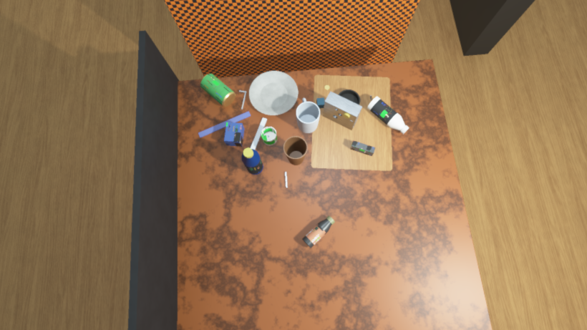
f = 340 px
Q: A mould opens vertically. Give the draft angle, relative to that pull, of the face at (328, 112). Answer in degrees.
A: 0
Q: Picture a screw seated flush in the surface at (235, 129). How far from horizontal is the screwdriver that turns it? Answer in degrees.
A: 90
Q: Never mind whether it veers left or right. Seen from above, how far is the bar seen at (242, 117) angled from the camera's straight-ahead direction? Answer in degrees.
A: 70
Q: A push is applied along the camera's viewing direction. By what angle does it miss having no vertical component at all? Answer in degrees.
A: 74
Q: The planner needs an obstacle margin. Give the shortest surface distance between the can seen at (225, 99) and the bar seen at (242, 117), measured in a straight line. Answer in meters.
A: 0.049
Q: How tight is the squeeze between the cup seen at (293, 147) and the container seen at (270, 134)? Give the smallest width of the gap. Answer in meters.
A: 0.060
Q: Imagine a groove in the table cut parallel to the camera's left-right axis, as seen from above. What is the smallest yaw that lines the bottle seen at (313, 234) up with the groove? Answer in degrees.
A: 43
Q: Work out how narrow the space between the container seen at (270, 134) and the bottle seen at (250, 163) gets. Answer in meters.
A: 0.062
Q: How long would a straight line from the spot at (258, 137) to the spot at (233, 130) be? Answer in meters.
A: 0.095
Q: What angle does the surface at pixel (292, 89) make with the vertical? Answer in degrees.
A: 64
